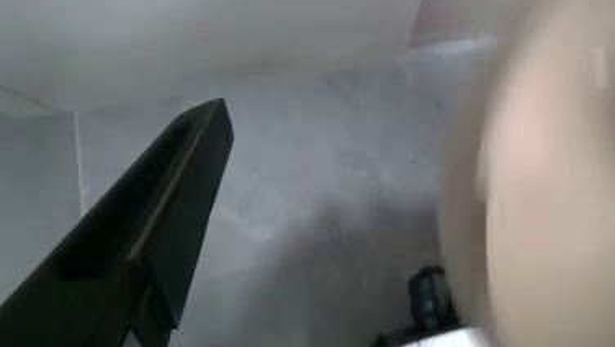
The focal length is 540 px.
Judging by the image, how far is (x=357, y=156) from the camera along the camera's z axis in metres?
0.720

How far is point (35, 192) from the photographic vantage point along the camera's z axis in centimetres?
64.6

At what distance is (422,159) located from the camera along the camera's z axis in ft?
2.335

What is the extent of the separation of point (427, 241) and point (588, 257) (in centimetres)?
54.9

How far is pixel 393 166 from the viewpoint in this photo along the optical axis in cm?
71.4

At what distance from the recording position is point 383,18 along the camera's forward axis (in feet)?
1.616

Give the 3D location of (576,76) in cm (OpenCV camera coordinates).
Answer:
(8.2, -3.0, 15.1)

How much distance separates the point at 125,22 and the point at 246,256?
1.251 feet

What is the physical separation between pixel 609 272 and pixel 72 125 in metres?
0.711

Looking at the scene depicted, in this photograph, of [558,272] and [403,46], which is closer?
[558,272]

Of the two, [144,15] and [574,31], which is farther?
[144,15]

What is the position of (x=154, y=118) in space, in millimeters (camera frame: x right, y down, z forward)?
(-199, -74, 743)

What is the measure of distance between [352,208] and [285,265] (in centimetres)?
11.4

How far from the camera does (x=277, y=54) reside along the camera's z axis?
54.5cm

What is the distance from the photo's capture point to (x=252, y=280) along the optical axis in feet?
2.359

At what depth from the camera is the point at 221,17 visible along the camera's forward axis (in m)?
0.435

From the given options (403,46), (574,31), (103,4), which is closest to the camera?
(574,31)

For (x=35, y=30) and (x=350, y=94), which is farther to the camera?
(x=350, y=94)

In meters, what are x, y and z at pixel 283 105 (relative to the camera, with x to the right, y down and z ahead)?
(-0.029, -0.093, 0.733)

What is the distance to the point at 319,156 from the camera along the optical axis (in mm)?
724

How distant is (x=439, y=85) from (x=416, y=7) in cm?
25.6

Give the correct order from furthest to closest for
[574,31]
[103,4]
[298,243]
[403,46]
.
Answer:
1. [298,243]
2. [403,46]
3. [103,4]
4. [574,31]
